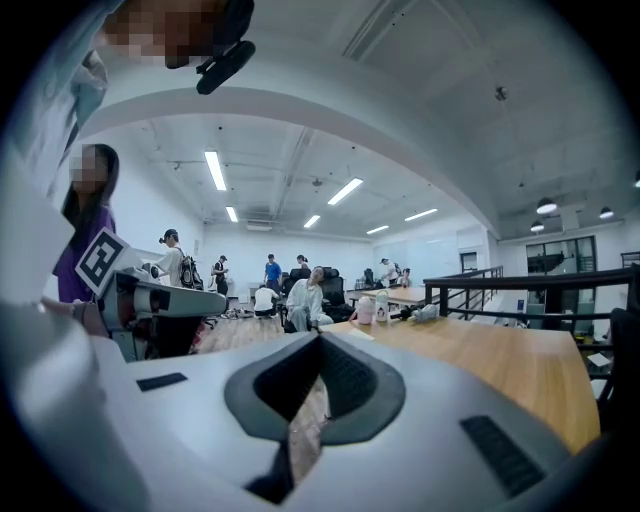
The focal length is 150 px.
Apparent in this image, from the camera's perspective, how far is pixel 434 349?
0.489 metres

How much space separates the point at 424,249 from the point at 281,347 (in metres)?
6.065

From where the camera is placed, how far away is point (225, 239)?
4.835 m

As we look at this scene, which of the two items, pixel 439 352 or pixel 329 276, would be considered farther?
pixel 329 276

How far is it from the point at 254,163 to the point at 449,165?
353.4cm

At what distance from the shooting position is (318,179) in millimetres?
2799

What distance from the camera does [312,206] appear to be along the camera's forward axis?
5.293 meters

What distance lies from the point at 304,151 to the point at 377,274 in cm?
538.2

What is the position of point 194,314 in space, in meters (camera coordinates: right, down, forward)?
(-0.122, 0.056, 0.111)

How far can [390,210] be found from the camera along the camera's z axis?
5.605 m

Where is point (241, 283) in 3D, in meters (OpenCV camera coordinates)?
(-2.849, 0.981, 4.856)

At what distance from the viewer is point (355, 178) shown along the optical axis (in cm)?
261.3

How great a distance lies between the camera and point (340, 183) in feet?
13.041

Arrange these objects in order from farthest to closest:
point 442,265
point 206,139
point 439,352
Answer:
point 442,265
point 206,139
point 439,352

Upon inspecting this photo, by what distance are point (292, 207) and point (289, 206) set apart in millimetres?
135

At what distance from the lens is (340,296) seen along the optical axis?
246.7 cm

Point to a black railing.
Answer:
(530, 286)

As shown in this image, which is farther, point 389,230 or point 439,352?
point 389,230
